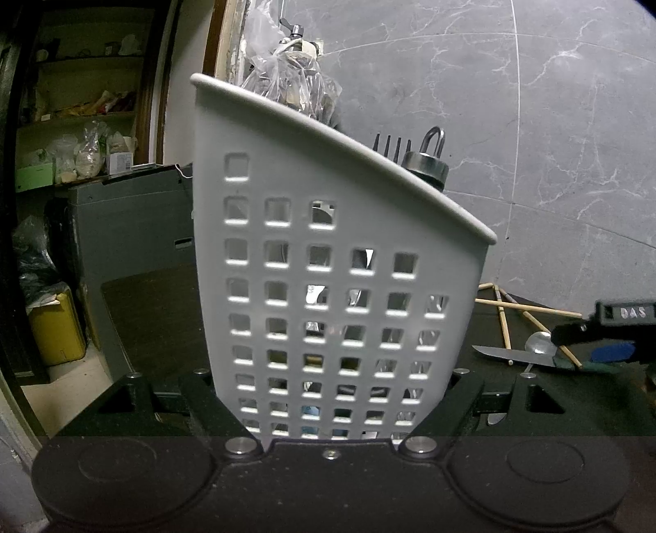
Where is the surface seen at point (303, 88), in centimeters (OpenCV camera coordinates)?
(-4.6, -34.2, 46.9)

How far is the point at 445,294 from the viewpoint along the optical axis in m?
0.08

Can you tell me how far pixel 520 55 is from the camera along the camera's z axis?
32.2cm

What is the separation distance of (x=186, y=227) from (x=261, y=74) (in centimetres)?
76.4

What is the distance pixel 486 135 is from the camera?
16.29 inches

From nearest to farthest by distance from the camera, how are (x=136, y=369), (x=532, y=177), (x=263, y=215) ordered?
1. (x=263, y=215)
2. (x=136, y=369)
3. (x=532, y=177)

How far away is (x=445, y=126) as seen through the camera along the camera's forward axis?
1.502 ft

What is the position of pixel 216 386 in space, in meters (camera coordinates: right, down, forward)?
(-0.038, 0.035, 0.095)

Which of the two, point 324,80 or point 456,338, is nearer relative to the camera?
point 456,338

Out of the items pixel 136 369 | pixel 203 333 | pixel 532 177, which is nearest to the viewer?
pixel 136 369

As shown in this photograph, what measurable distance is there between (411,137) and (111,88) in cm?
182.5

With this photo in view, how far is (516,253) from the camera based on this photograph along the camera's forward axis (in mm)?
430

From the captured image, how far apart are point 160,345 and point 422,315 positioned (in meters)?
0.25

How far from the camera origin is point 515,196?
1.344ft

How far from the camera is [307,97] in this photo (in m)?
0.47

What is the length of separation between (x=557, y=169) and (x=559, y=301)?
20.5cm

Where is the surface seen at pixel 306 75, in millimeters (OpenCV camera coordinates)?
(-42, -379, 474)

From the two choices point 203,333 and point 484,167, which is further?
point 484,167

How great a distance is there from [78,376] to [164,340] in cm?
135.8

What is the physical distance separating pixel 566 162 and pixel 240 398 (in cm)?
50.3

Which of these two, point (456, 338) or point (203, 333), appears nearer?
point (456, 338)

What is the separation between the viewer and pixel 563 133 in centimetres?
32.4

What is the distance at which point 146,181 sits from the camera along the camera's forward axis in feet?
2.90
